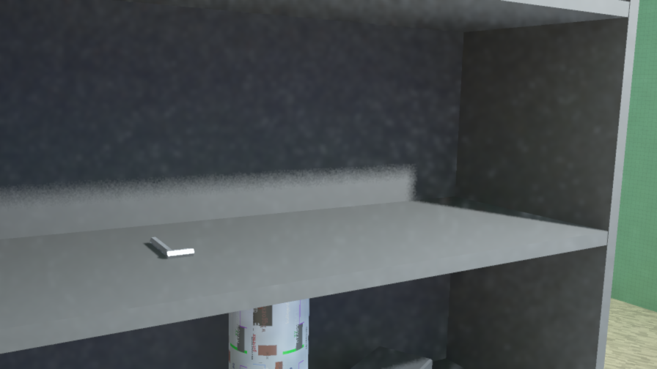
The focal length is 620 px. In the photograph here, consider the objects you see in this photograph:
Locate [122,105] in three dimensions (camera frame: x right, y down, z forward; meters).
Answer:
(-0.130, -0.050, 0.393)

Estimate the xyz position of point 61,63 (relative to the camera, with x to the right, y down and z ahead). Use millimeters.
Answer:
(-160, -73, 371)

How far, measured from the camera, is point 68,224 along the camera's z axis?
38.6 centimetres

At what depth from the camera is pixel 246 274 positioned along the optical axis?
1.013 ft

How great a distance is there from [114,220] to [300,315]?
135 millimetres

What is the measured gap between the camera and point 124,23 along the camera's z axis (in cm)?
38.6

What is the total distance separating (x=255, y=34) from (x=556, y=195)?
24.9cm

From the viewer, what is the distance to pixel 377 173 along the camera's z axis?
0.505m

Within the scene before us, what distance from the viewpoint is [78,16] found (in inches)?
14.64

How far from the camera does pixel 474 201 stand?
1.739 ft

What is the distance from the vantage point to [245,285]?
29.2 cm

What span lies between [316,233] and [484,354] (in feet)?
0.744

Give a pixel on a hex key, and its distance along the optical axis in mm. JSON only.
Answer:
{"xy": [169, 252], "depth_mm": 333}

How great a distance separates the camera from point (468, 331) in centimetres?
55.0

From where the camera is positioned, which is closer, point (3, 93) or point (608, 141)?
point (3, 93)

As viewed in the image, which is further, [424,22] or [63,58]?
[424,22]

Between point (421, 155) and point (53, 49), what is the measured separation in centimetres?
29.6

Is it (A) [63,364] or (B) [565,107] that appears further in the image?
(B) [565,107]
